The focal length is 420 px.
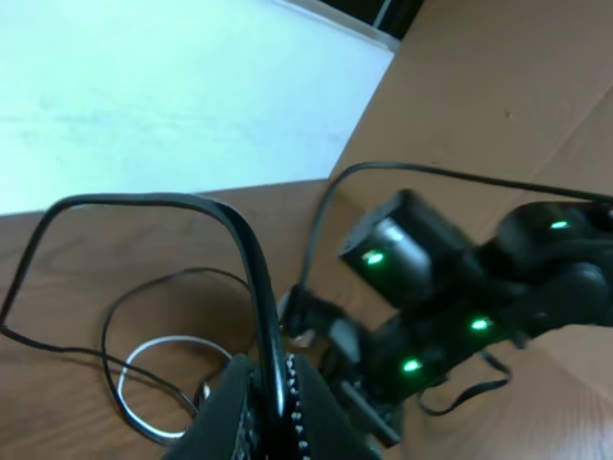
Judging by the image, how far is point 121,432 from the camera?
375 millimetres

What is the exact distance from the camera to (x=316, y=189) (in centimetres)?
106.3

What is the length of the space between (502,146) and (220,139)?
0.595 metres

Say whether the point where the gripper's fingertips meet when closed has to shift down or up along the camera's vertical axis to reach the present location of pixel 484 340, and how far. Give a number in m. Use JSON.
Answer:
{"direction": "down", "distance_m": 0.041}

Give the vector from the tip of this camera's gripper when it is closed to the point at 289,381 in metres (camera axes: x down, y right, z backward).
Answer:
(-0.003, 0.005, 0.009)

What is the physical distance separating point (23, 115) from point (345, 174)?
778mm

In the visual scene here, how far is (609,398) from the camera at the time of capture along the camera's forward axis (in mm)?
881

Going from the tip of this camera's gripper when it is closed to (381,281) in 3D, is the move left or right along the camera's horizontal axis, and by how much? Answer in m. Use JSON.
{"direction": "right", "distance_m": 0.059}

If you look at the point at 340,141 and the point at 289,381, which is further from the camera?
the point at 340,141

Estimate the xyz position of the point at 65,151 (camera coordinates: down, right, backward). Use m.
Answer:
(-0.104, -0.318, -0.521)

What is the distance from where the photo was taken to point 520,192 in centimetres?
91.1

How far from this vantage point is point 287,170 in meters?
0.982

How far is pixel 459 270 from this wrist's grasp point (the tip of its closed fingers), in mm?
217

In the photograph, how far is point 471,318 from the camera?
0.290 meters

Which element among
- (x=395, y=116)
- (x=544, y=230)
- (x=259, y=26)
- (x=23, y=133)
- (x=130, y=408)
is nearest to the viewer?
(x=544, y=230)

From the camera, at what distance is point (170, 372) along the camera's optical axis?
45.1cm

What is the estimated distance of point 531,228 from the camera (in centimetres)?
28.5

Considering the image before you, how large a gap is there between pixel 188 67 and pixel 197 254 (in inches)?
10.99

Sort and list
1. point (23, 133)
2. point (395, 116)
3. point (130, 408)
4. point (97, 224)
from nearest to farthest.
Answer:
point (130, 408) → point (23, 133) → point (97, 224) → point (395, 116)

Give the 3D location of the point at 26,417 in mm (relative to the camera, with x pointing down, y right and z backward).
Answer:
(166, -248, -343)

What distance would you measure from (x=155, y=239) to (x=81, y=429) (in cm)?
31.0

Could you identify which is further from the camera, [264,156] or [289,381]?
[264,156]

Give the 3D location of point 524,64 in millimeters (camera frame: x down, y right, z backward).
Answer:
(-332, 434, -867)

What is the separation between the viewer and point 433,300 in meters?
0.292

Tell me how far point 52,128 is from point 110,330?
260mm

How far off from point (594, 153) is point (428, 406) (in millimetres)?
583

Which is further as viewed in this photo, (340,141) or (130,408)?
(340,141)
